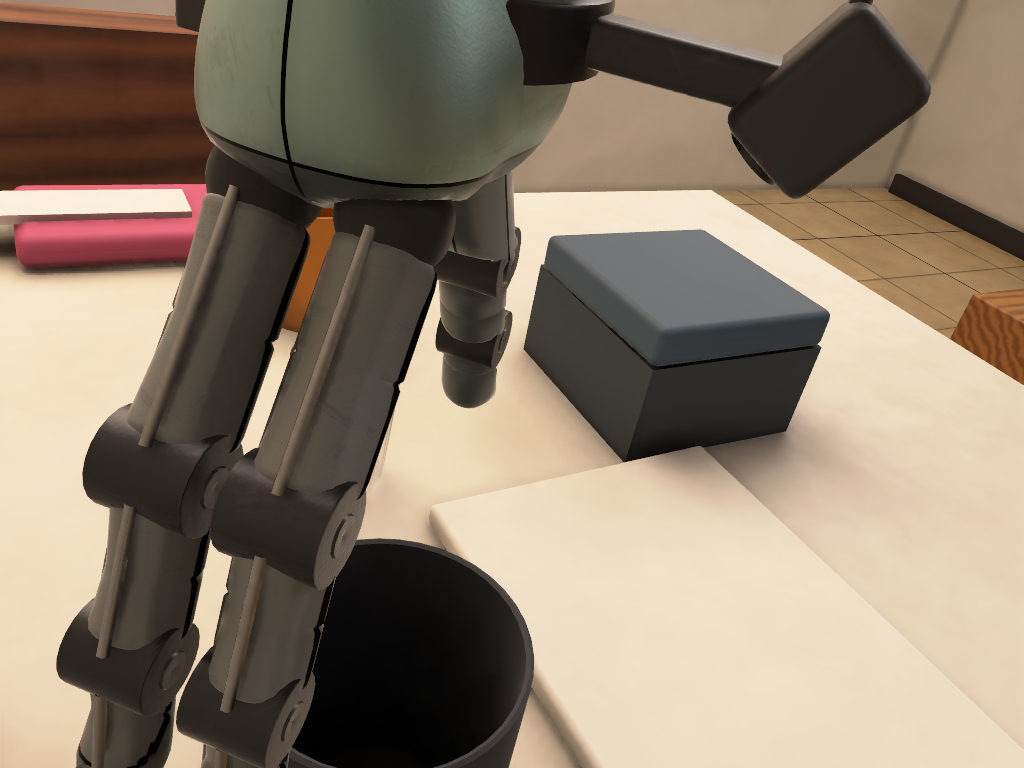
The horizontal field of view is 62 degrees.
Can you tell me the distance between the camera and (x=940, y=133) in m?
3.783

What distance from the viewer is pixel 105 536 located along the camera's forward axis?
1.553ft

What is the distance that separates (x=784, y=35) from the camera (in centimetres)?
329.4

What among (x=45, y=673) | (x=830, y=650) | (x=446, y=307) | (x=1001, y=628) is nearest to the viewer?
(x=446, y=307)

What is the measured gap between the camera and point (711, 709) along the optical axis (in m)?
0.427

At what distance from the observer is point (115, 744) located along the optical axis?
0.146m

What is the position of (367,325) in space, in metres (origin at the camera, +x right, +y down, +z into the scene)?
(-0.022, -0.009, 0.129)

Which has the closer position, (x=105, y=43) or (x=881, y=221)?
(x=105, y=43)

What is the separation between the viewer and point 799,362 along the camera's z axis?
0.644 meters

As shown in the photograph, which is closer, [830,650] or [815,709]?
[815,709]

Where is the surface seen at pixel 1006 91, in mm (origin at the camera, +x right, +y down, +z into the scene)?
(2039, -1206, 3508)

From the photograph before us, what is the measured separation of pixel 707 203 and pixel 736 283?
0.527 metres

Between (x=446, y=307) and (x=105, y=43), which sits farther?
(x=105, y=43)

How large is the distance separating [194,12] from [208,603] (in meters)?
0.359

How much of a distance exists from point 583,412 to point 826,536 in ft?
0.638

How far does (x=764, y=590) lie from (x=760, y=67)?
1.405ft

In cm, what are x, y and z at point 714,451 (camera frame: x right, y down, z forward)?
(15.4, 5.1, 64.7)

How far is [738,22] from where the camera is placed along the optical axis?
10.377 ft

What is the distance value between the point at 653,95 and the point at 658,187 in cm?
38.8

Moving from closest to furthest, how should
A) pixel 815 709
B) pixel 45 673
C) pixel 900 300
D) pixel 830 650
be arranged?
1. pixel 45 673
2. pixel 815 709
3. pixel 830 650
4. pixel 900 300

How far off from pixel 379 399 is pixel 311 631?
0.039 metres

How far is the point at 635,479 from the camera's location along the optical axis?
1.888 feet

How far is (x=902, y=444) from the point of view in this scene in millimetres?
703
